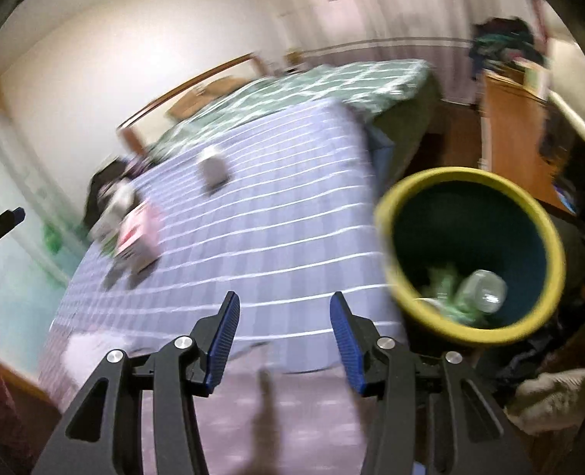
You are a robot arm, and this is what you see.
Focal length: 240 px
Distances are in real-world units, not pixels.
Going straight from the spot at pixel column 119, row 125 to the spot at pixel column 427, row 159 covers 2.733 m.
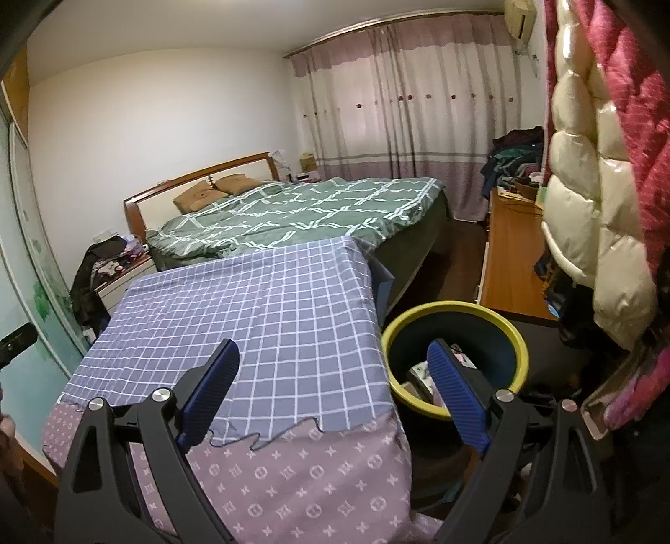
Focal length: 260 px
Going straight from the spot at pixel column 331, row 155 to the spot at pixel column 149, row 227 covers 2.405 m.
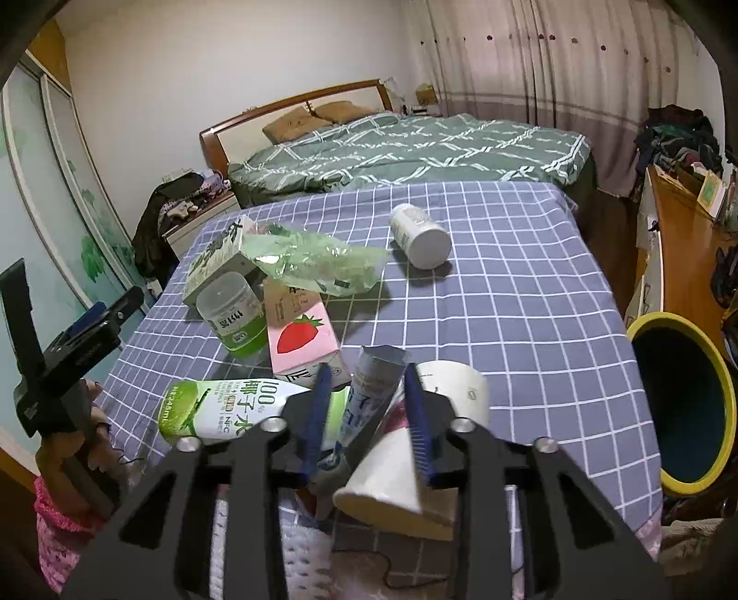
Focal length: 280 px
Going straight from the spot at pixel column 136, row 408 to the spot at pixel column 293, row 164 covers 1.647 m.
